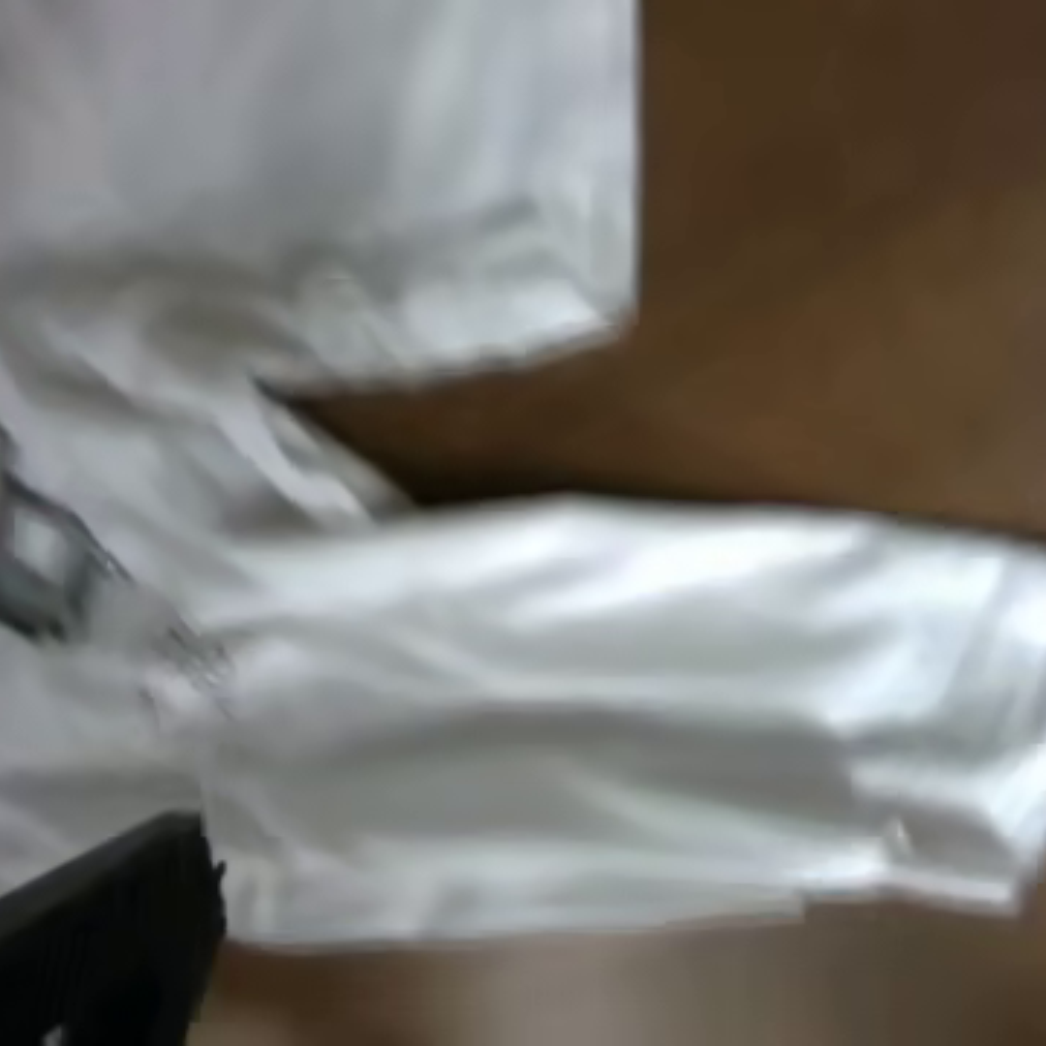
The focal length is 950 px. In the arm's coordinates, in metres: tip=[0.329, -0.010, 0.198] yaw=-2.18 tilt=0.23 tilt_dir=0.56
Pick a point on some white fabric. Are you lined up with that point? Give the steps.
White fabric: pixel (579, 713)
Spot straight below the gripper: (806, 412)
Offset right in the picture ~ -0.074 m
Offset up in the picture ~ -0.115 m
Picture right, in the arm's axes = (cos(yaw), sin(yaw)) = (cos(-2.18), sin(-2.18)) = (-0.572, -0.820)
Picture up, in the arm's axes = (-sin(yaw), cos(yaw)) = (0.820, -0.572)
Move = offset right * picture right + offset up * picture up = -0.074 * (-0.572, -0.820) + (-0.115) * (0.820, -0.572) = (-0.052, 0.126) m
Target = tip + move = (0.329, -0.010) + (-0.052, 0.126) = (0.277, 0.116) m
Distance to move = sqrt((-0.052)**2 + 0.126**2) = 0.136 m
Lined up (within 0.02 m)? 0.136 >= 0.02, so no
